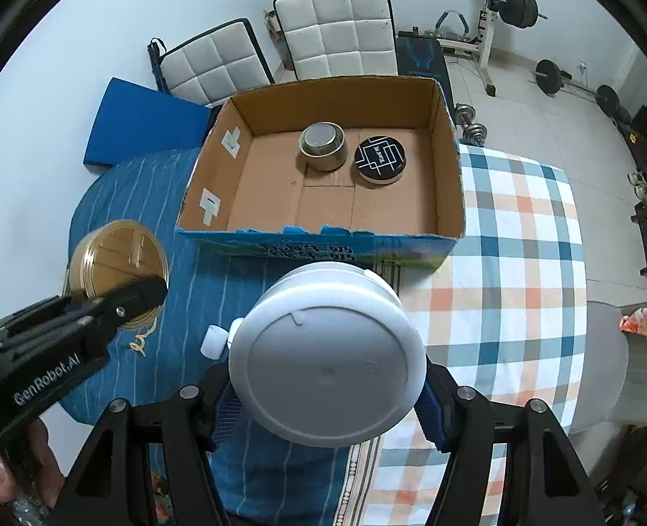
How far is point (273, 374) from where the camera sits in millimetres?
80

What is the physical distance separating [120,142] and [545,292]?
3.546ft

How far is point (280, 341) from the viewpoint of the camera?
78 mm

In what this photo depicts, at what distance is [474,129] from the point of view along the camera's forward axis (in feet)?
3.445

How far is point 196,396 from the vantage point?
0.232ft

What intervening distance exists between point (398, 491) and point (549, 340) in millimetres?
312

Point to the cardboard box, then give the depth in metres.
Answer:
(449, 159), 0.287 metres

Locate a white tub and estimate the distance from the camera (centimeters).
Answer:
[329,353], 7.8 centimeters

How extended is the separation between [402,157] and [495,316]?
26.5 cm

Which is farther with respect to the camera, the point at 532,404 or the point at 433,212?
the point at 433,212

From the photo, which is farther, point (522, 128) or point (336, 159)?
point (522, 128)

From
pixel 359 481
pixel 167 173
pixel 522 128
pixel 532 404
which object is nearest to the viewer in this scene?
pixel 532 404

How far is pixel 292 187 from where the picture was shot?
41.2 cm

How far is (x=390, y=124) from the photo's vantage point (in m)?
0.399

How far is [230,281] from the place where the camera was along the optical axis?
0.391 metres

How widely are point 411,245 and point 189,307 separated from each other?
0.353 meters

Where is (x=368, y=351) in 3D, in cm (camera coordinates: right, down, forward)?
(1.4, 2.7, 7.7)

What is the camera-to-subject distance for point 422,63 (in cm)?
111.6

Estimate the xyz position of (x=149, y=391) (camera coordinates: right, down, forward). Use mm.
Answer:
(-324, 234, 367)
